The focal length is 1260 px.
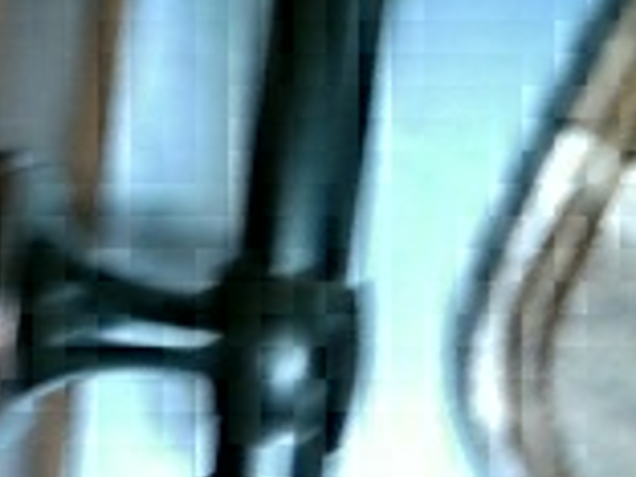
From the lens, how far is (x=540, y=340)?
11.19 inches

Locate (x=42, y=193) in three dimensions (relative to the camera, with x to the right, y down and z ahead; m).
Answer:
(-0.047, -0.007, 0.211)

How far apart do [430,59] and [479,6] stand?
0.051 ft

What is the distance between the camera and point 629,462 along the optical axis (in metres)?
0.28

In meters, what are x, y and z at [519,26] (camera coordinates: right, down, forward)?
(0.044, -0.047, 0.282)

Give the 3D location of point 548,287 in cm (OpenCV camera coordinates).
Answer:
(4.9, 1.0, 28.3)

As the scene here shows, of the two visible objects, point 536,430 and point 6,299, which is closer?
point 6,299

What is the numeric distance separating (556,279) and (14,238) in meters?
0.13

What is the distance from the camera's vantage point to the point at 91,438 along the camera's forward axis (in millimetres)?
288

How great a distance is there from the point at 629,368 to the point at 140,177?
0.11 metres

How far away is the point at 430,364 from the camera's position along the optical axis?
0.29 m

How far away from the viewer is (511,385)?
0.28 m

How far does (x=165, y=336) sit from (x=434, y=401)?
0.09 meters

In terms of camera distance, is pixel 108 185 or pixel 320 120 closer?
pixel 320 120

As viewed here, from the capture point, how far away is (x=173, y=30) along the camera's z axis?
27.1cm

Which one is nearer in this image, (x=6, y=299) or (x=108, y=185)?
(x=6, y=299)

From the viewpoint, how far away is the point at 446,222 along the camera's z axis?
0.936 feet

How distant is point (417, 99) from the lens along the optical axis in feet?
0.93

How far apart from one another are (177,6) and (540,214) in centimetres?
9.0

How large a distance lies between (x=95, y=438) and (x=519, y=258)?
103mm

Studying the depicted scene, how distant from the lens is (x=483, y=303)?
285mm
